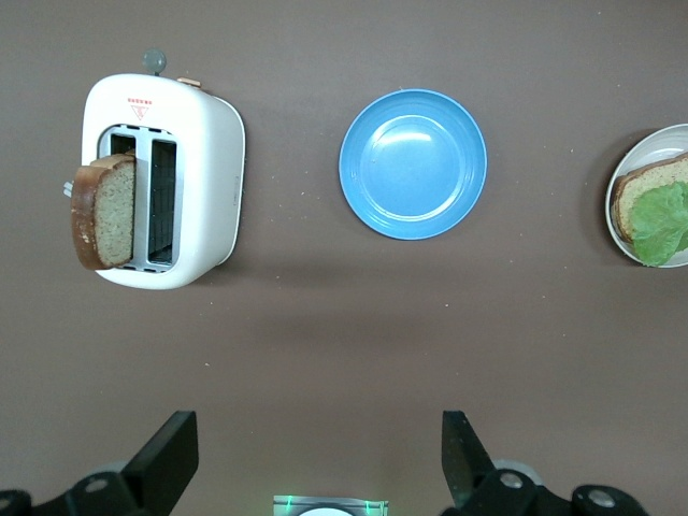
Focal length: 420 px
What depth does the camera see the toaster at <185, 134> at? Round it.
0.42 m
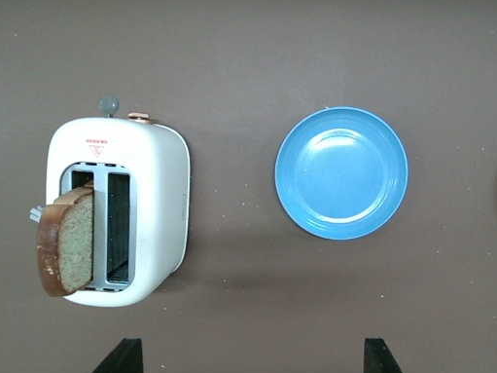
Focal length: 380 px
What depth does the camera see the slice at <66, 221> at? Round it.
0.37 m
